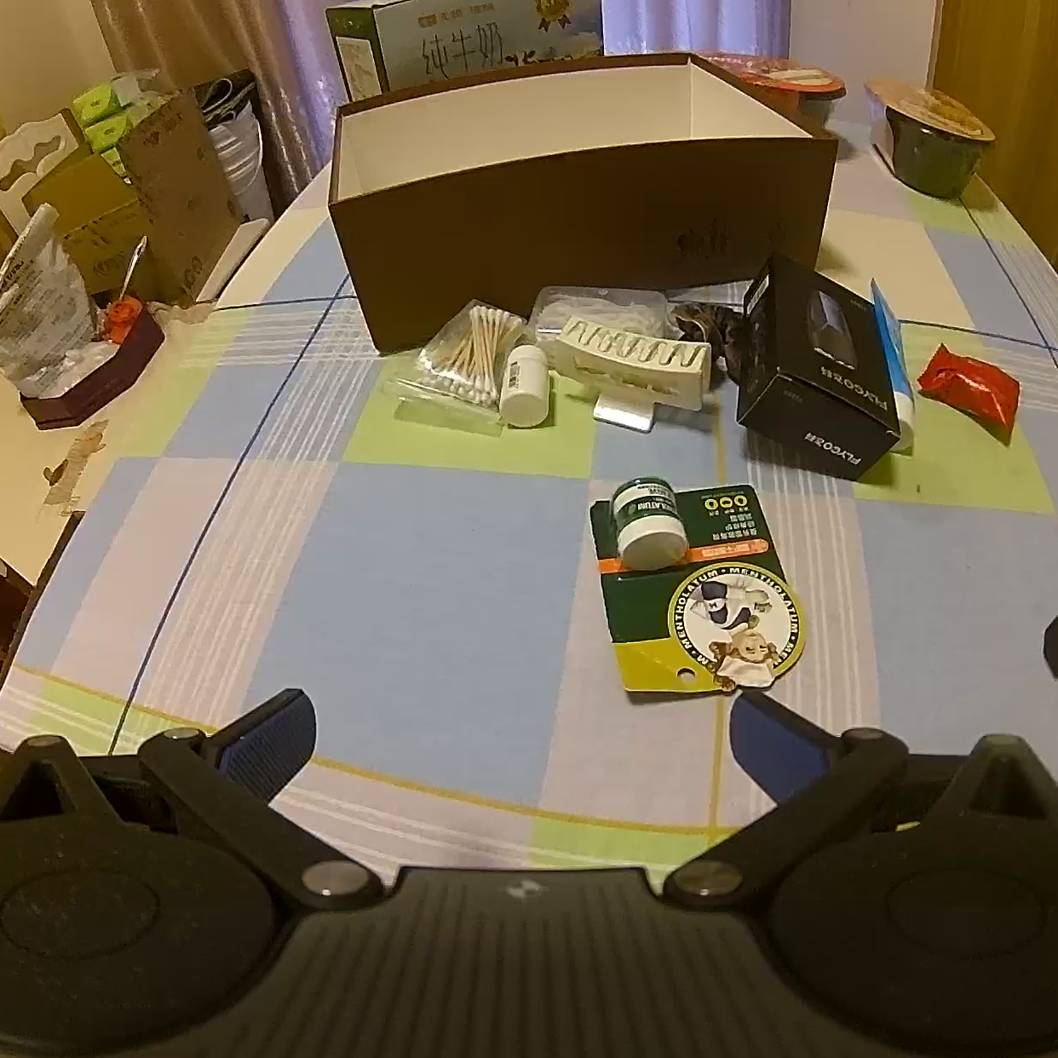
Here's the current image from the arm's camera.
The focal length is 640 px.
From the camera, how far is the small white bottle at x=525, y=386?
13.5 inches
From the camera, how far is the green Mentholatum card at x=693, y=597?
11.4 inches
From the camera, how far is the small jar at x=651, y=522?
11.1 inches
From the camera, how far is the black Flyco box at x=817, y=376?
11.2 inches
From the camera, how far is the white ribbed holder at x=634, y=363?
12.8 inches
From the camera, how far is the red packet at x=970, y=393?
13.0 inches
